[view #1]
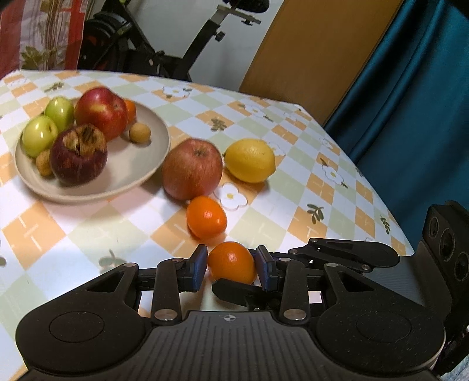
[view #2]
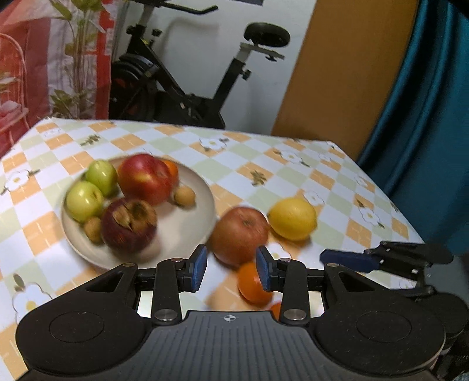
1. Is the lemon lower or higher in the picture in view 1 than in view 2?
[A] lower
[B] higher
[B] higher
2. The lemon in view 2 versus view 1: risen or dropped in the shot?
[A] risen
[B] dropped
[B] dropped
